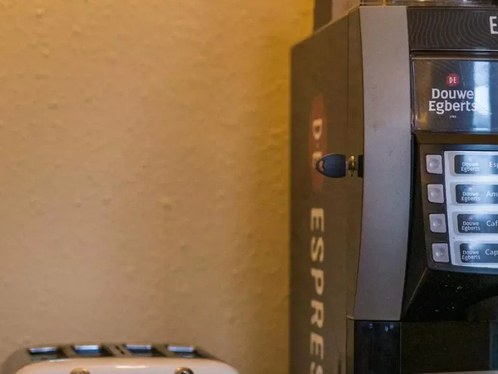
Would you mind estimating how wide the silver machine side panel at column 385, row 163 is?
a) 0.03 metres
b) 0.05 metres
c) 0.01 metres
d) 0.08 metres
b
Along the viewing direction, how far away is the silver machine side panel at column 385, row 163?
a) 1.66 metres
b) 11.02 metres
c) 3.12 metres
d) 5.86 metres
a
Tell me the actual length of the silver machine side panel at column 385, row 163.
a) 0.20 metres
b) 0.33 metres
b
